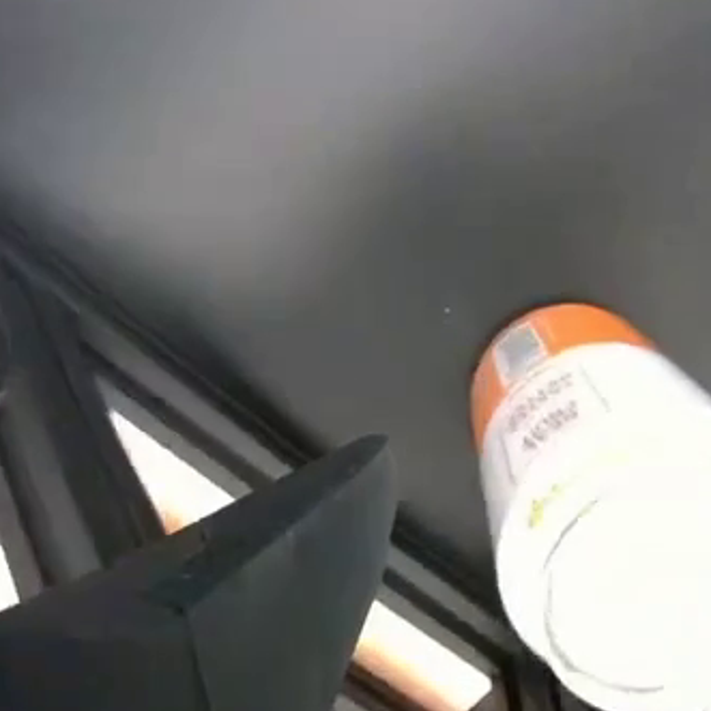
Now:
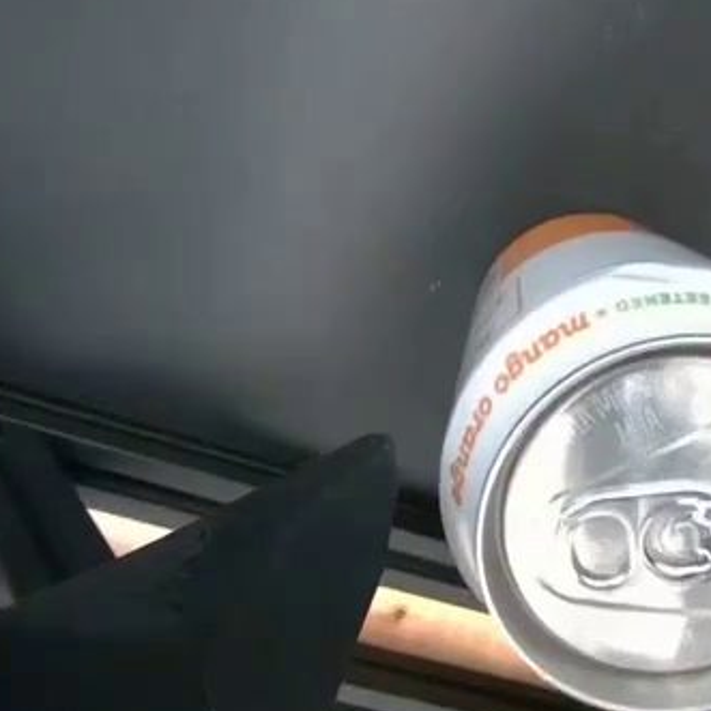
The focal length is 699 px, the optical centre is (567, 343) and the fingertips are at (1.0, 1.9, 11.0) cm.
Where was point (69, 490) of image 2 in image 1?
[89, 376]
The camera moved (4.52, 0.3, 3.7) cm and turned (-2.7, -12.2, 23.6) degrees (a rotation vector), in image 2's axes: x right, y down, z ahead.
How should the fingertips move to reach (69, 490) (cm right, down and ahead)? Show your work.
Same point in image 1: (89, 376)
Lens distortion: small
Without the rotation = (89, 376) rotated by (2.7, 12.2, -23.6) degrees = (320, 482)
Shift in x = 320 − 69 = 251 px
Pixels from centre = 320 − 567 = -247 px
Depth = (focal length × move right − pixels from centre × move ahead) / shift = (699 × 4.52 − (-247) × 3.7) / 251 = (3159.48 − (-913.9)) / 251 = 4073.38 / 251 = 16.2 cm
Right of the camera ≈ -11.7 cm
Down from the camera ≈ 3.5 cm
From the fingertips = (right, down, depth) − fingertips = (-11.7, 3.5, 16.2) − (1.0, 1.9, 11.0) = (-12.7, 1.6, 5.2) cm
Between the fingers? no
